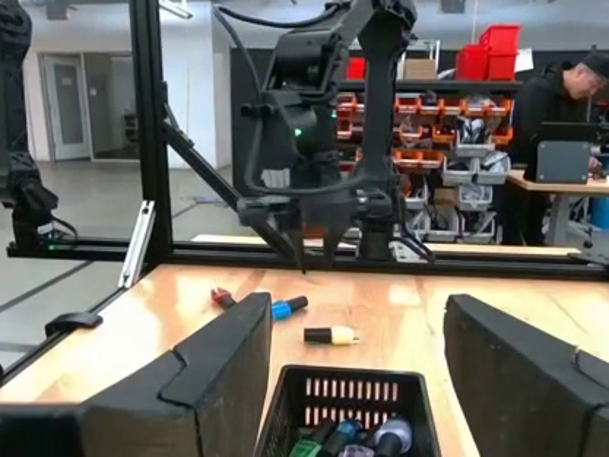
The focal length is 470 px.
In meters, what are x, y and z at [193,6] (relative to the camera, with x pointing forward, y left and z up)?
(4.853, 1.143, 2.287)

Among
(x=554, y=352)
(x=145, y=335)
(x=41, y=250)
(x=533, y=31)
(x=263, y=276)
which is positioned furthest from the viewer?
(x=533, y=31)

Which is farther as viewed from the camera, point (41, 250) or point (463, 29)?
point (463, 29)

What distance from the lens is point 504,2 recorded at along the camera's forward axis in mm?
4698

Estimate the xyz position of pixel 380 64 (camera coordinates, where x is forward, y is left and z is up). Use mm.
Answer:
(684, -110, 237)

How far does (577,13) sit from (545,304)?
519.5 centimetres

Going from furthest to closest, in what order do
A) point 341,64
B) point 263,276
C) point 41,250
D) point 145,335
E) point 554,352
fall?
point 41,250 > point 263,276 > point 145,335 > point 341,64 > point 554,352

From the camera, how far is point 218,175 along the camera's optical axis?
782mm

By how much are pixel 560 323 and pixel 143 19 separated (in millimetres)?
721

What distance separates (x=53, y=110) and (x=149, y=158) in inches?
206.83

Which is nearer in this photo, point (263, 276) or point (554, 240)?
point (263, 276)

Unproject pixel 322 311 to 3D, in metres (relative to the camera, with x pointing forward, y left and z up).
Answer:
(0.624, -0.023, -0.110)

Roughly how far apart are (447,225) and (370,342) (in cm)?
186.3

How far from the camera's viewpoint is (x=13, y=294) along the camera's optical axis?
2.946 meters

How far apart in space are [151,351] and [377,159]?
1.345 feet

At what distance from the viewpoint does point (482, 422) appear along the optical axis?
0.086 m

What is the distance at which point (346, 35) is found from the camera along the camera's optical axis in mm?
538

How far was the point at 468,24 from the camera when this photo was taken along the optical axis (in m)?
4.735

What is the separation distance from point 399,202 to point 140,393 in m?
0.708

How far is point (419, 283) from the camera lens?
71.4cm

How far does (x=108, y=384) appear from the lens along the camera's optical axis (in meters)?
0.460

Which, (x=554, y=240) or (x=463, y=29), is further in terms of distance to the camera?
(x=463, y=29)

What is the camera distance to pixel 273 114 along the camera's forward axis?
44.8 cm
